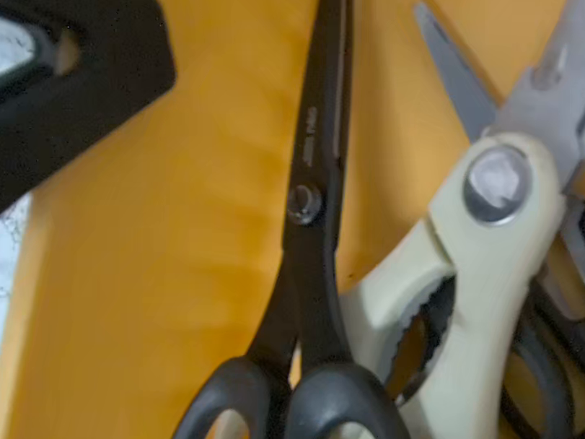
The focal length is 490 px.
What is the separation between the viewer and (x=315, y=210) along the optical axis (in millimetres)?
107

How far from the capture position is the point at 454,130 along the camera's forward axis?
0.402ft

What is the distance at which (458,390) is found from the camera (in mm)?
79

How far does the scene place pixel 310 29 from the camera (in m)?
0.130

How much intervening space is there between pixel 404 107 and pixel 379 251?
36 mm

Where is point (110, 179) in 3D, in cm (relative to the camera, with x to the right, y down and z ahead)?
(-3.1, -0.6, 10.0)

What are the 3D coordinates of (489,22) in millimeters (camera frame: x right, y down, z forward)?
(50, -46, 122)

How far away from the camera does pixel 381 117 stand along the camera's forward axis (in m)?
0.132

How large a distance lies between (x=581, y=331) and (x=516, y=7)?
7.6cm

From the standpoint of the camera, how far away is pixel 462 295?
8.4cm

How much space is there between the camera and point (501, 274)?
81mm

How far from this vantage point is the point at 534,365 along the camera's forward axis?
9.3cm

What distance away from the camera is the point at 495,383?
0.258 feet

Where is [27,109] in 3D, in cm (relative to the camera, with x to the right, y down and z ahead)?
(-3.2, -1.2, 7.6)
